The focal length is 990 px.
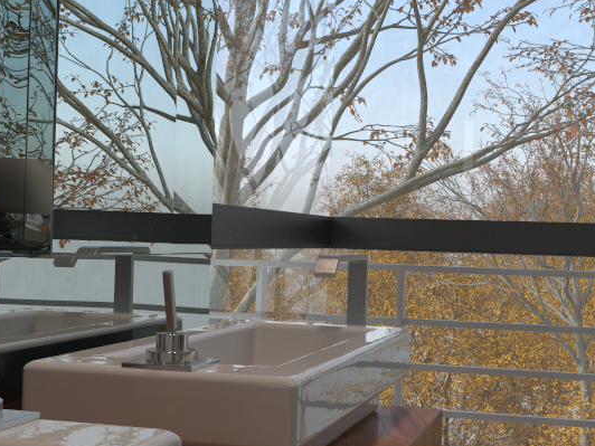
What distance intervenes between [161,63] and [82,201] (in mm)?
350

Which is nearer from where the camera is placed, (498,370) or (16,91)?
(16,91)

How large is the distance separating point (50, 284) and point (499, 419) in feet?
18.3

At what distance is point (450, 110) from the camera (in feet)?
50.2

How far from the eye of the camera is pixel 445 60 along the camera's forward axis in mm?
19279

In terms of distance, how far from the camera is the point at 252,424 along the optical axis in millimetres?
1136

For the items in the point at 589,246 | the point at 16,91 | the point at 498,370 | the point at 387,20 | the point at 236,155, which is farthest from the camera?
the point at 236,155

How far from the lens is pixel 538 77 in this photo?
4.84 m

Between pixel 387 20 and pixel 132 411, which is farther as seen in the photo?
pixel 387 20

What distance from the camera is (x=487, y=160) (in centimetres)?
1500

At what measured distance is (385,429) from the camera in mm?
1612

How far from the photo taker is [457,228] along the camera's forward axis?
110 inches

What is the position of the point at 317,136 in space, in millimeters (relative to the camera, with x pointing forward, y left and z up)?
(15455, -309, 1338)

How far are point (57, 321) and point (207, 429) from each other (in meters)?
0.36

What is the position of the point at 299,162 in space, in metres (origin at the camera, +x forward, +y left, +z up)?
(4.53, -0.01, 0.27)

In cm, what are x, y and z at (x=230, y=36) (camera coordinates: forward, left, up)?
(1174, 78, 219)

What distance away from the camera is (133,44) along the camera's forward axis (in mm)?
1575

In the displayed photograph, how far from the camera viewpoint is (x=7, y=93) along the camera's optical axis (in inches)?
54.4

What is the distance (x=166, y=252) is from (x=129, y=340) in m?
0.17

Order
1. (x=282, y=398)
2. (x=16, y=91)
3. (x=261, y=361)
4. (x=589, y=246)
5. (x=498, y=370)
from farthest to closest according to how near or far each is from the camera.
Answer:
(x=498, y=370), (x=589, y=246), (x=261, y=361), (x=16, y=91), (x=282, y=398)

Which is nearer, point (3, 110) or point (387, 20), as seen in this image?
point (3, 110)

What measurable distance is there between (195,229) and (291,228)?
2.23ft

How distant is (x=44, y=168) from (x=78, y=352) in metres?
0.25
